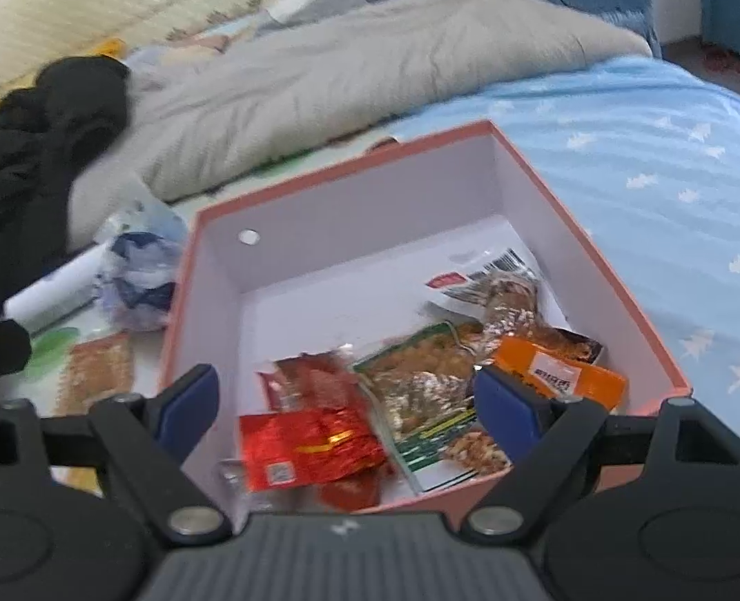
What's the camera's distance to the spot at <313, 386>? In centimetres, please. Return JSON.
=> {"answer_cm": 38.0}
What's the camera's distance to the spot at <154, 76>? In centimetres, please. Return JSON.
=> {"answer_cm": 88.8}
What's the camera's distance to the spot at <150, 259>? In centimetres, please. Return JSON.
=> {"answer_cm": 48.1}
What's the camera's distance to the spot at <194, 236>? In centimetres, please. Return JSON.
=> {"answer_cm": 44.3}
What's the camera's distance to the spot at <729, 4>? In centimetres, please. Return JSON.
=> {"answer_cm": 143.7}
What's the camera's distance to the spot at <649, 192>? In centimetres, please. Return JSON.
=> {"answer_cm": 48.4}
